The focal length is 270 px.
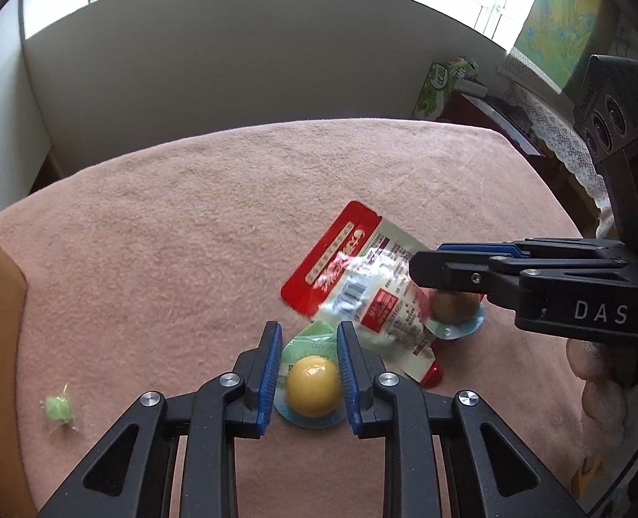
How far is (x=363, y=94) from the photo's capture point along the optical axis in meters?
0.680

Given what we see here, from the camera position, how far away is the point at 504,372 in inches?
5.02

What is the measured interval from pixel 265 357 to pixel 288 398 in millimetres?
26

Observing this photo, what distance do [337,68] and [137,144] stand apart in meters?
0.557

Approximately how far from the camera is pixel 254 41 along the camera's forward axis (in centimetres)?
43.6

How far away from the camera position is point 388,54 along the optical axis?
1.881ft

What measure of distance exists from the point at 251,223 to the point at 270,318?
6.1cm

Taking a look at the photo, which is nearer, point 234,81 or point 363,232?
point 363,232

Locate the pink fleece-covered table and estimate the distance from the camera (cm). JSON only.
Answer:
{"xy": [186, 216], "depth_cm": 15.2}

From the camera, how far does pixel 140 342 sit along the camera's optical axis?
107 millimetres

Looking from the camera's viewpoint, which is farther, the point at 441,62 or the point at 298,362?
the point at 441,62

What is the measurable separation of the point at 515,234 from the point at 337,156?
7.19 inches

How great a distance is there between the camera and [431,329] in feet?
0.418

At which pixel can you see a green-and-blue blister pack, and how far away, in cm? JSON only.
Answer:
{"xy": [314, 387], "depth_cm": 9.7}

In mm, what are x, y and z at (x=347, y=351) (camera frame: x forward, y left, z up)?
(95, -11, -35)

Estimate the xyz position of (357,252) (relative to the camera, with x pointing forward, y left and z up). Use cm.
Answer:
(15.1, -2.2, 0.4)

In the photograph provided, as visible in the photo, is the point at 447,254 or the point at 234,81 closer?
the point at 447,254

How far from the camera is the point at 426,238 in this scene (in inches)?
6.91

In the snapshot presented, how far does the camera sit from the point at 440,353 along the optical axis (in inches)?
5.16
